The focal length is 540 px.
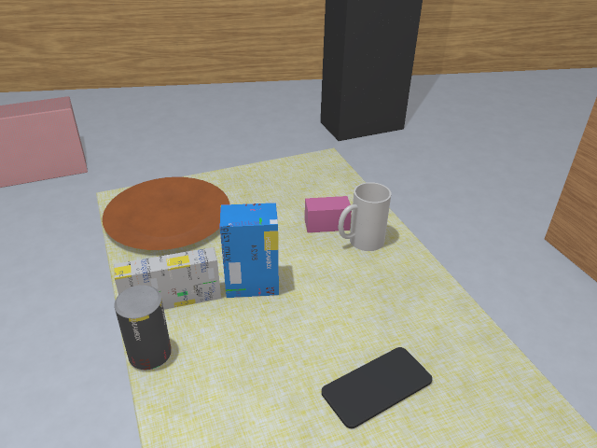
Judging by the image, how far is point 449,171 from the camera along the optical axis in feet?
8.152

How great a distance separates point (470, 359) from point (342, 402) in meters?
0.224

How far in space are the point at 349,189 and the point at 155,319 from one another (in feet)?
1.981

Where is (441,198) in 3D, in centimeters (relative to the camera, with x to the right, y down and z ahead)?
(61.3, -11.0, 230.5)

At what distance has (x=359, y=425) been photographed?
747mm

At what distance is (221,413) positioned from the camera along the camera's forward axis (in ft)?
2.496

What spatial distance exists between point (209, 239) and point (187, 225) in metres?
0.064

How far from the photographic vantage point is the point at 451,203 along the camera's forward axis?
7.456ft

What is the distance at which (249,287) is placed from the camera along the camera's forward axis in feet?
3.058

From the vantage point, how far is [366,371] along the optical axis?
0.812 m

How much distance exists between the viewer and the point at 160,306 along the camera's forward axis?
0.772m

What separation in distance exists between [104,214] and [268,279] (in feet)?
1.352

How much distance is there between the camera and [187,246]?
1.055 meters

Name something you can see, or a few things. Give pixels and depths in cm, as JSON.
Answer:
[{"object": "block", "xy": [326, 214], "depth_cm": 107.2}, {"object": "phone", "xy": [375, 386], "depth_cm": 79.1}, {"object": "box", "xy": [174, 276], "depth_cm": 88.3}]

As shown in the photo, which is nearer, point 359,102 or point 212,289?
point 212,289

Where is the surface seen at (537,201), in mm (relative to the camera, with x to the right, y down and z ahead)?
(1019, -97, 2299)
